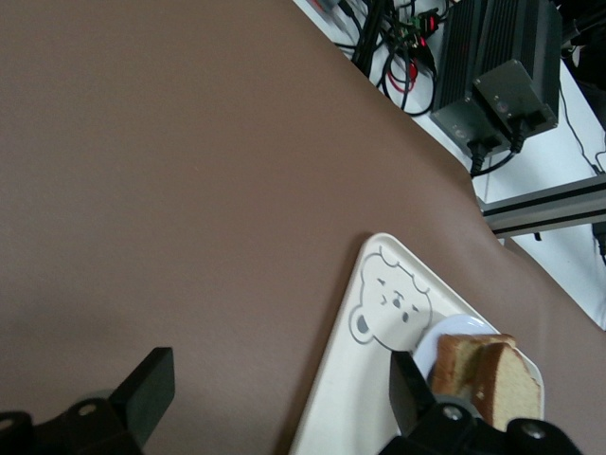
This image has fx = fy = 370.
Question: Give me the depth of the tray at (350,399).
Answer: About 316 mm

Question: Find the distance between the spot at (190,45) and the camera.
Answer: About 295 mm

Question: Along the viewing direction, how far away is the spot at (353,399)?
Answer: About 318 mm

Question: Calculate the distance from the tray at (350,399) to the spot at (504,263).
Answer: About 338 mm

Question: Find the distance between the spot at (264,136) and the camera.
Answer: About 320 mm

Question: Not the pixel distance, the real one: how far is the spot at (190,45) from the spot at (86,46)?
Answer: About 78 mm

Question: What's the range from the camera to the spot at (504,263)?
Answer: About 525 mm

Question: Where along the depth axis is the spot at (287,437), counting from the camera?
Answer: About 275 mm

